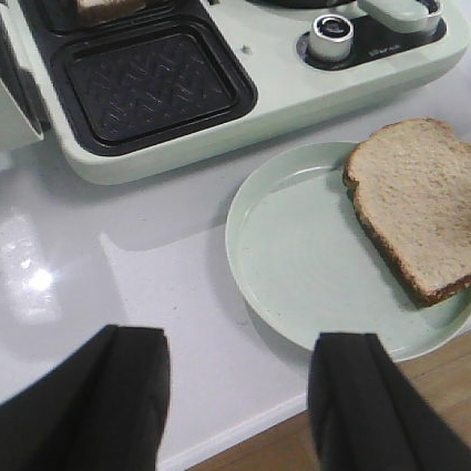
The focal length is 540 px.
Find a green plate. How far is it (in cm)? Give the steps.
Position in the image: (307, 268)
Edges: (253, 171), (420, 355)
Size in pixels = sqrt((420 - 253)**2 + (355 - 171)**2) = 248 px
True size ~ 17.6 cm
Distance from the camera = focal length * true size / size in pixels = 540 * 17.6 / 248 = 38.3 cm
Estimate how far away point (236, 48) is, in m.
0.434
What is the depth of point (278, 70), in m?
0.422
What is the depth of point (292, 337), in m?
0.355
